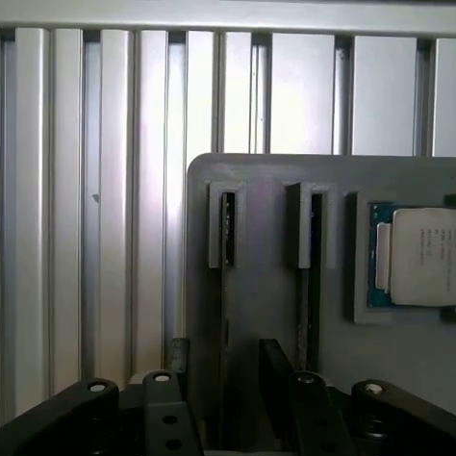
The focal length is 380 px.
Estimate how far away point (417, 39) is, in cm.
18.0
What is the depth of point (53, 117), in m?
0.178
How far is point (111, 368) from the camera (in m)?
0.182
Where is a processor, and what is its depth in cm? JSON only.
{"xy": [427, 254], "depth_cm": 16.1}
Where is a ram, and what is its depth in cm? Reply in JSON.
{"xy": [227, 232], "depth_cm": 15.4}
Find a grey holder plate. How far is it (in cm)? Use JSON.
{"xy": [268, 250], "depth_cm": 17.4}
